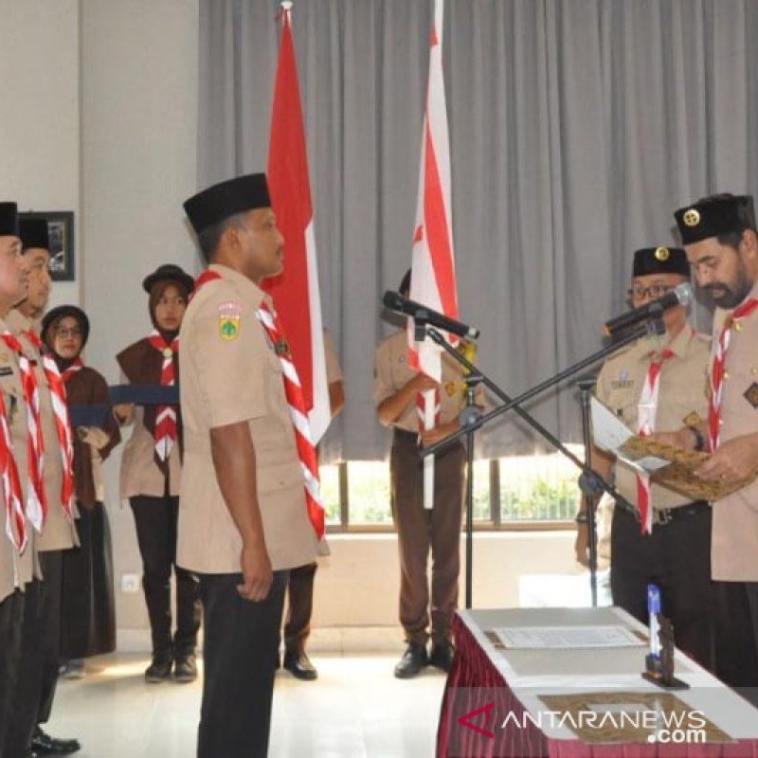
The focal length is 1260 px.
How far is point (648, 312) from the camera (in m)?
2.936
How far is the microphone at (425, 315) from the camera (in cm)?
312.1
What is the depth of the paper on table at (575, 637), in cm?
255.3
